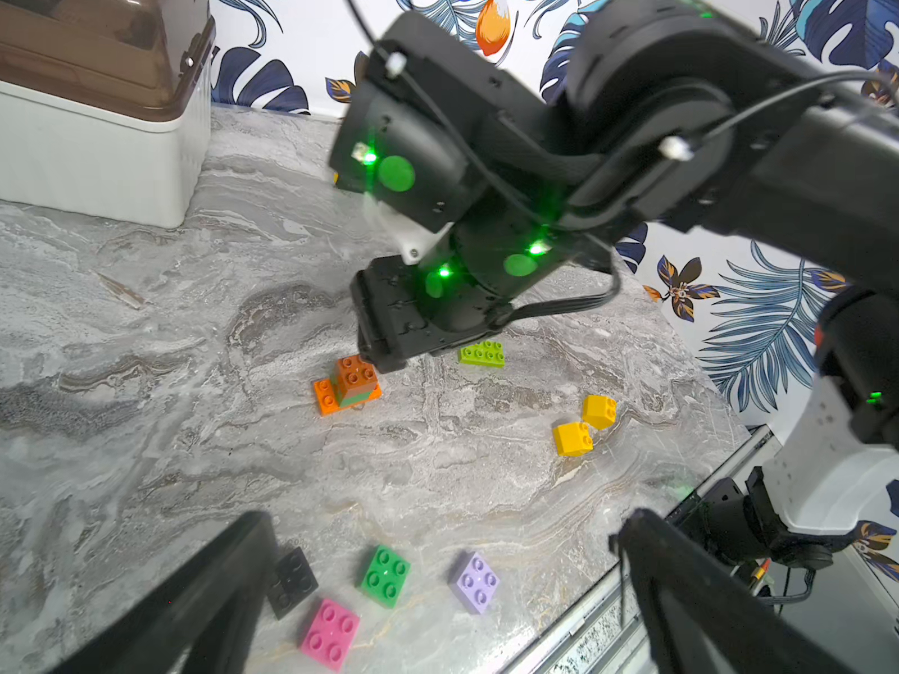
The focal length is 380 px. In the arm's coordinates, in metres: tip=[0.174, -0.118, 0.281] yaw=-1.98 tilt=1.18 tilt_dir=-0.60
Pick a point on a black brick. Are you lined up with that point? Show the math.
Black brick: at (293, 581)
Going straight down, the gripper lands at: (304, 602)
Offset right in the picture: about -0.013 m
Offset up in the picture: about 0.011 m
Picture right, in the arm's axes = (cos(yaw), sin(yaw)) = (cos(-1.98), sin(-1.98)) = (-0.398, -0.917)
Picture up, in the arm's axes = (-sin(yaw), cos(yaw)) = (0.917, -0.398)
Move = offset right * picture right + offset up * picture up = -0.013 * (-0.398, -0.917) + 0.011 * (0.917, -0.398) = (0.015, 0.008) m
Target = tip + move = (0.174, -0.118) + (0.015, 0.008) = (0.189, -0.110) m
Distance to move = sqrt(0.015^2 + 0.008^2) = 0.017 m
Lined up (within 0.02 m)? 0.017 < 0.02, so yes
